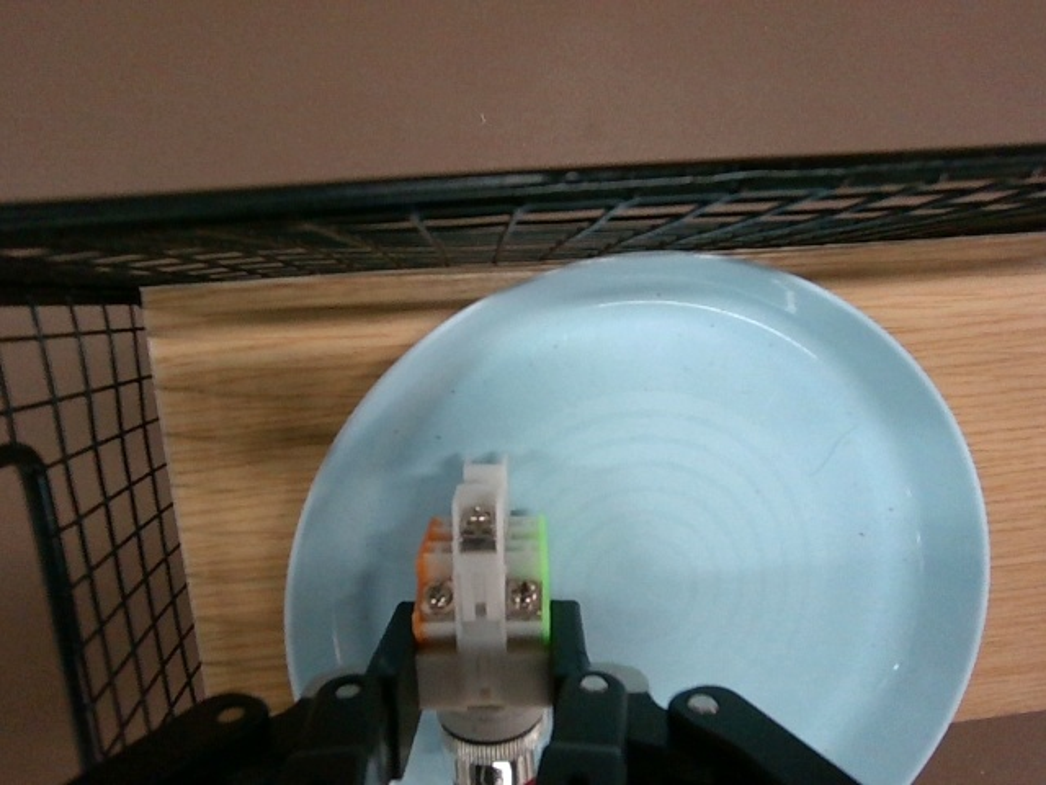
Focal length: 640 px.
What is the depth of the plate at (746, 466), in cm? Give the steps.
Real size ≈ 17.3 cm
Edge pixels: (332, 446), (985, 551)
Size in pixels = √((985 - 332)² + (551 - 446)²) = 661 px
Distance from the camera = focal length · real size / size in pixels = 640 · 17.3 / 661 = 16.8 cm
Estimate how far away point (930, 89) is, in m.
0.329
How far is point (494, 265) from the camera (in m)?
0.162
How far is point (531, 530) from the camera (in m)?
0.152
